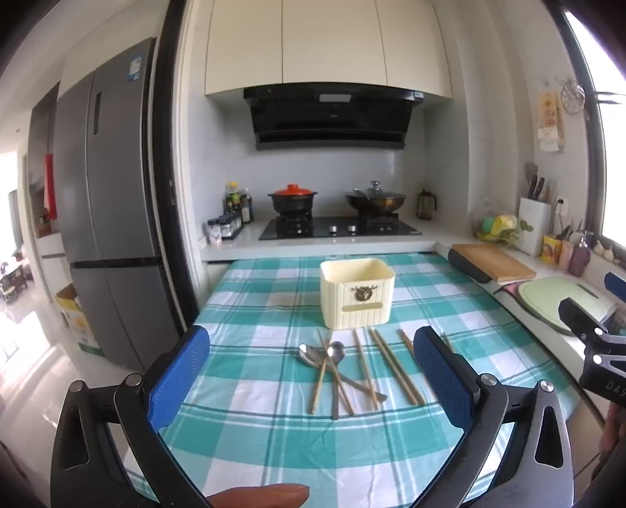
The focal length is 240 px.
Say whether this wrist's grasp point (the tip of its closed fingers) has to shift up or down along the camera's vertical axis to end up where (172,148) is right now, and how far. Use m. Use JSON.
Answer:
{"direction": "up", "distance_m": 0.424}

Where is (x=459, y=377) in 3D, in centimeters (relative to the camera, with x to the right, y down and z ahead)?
(5.4, 4.3, 6.9)

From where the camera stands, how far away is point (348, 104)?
102.3 cm

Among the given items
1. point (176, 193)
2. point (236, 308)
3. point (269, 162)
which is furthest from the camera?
point (269, 162)

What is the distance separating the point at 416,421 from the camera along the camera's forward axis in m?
0.273

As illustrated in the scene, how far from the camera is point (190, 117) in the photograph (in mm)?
735

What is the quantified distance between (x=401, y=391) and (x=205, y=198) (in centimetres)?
100.3

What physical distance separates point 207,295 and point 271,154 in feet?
2.745

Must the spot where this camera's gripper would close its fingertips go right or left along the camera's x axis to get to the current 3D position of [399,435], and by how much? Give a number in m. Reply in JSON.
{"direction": "right", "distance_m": 0.125}

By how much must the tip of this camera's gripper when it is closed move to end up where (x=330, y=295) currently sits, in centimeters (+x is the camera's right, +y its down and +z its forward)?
(4.0, 3.8, 35.2)

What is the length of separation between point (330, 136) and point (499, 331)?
45.40 inches

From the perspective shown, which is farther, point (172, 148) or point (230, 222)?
point (230, 222)

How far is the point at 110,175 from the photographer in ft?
2.296

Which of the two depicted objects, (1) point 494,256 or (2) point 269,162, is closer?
(1) point 494,256

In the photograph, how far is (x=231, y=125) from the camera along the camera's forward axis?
1189 mm

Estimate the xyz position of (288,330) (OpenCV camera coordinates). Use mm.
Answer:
(-49, 157, 516)

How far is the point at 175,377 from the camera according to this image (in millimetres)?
75

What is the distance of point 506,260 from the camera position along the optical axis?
0.620m

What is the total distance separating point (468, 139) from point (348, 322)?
97.0 centimetres

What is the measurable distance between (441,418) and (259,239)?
2.890 feet

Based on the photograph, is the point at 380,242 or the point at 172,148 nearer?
the point at 172,148

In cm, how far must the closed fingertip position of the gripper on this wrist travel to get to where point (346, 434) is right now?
25.9

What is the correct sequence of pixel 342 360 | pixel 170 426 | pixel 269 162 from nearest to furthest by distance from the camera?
pixel 170 426 < pixel 342 360 < pixel 269 162

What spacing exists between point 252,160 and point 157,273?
805mm

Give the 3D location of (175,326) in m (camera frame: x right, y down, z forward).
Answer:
(-0.621, 0.306, 0.951)

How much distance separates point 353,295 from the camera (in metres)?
0.479

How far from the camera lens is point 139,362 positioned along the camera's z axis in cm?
106.9
